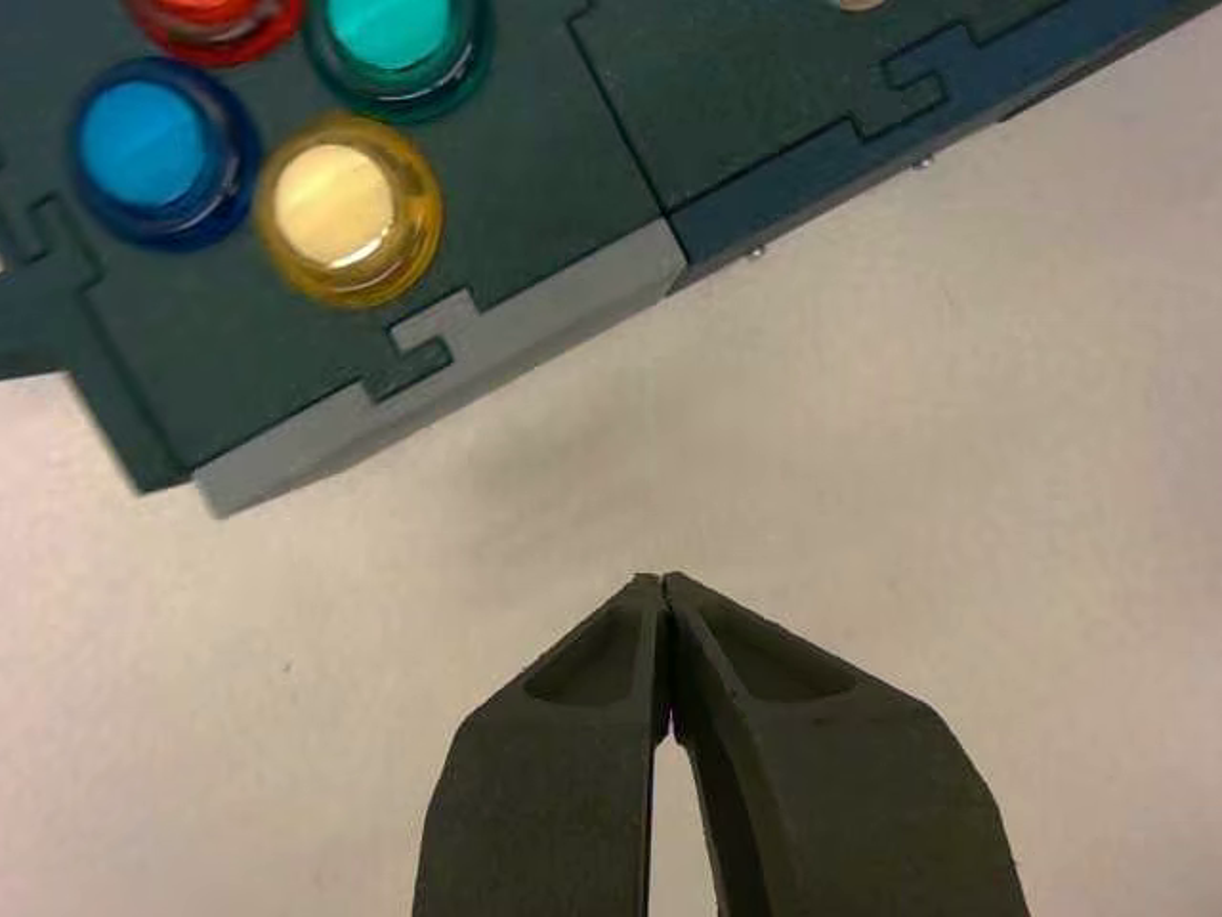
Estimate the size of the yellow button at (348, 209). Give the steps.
True span ≈ 3.2 cm
Edges: (297, 138), (406, 291)
Span in pixels = sqrt((406 - 297)^2 + (291 - 138)^2) = 188 px
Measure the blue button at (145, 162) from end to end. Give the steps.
True span ≈ 2.1 cm
Edges: (133, 83), (153, 209)
Span in pixels = sqrt((153 - 133)^2 + (209 - 83)^2) = 128 px
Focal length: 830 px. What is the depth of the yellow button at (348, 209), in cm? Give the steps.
Depth = focal length * true span / span in pixels = 830 * 3.2 / 188 = 14.1 cm
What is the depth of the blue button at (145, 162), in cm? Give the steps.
Depth = focal length * true span / span in pixels = 830 * 2.1 / 128 = 13.6 cm
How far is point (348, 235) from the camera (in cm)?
14.4
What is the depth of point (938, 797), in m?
0.071
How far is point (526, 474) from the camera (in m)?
0.244
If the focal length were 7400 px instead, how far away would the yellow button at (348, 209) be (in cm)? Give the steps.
Depth = focal length * true span / span in pixels = 7400 * 3.2 / 188 = 126.0 cm
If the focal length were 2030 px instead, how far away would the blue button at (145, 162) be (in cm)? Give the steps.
Depth = focal length * true span / span in pixels = 2030 * 2.1 / 128 = 33.3 cm
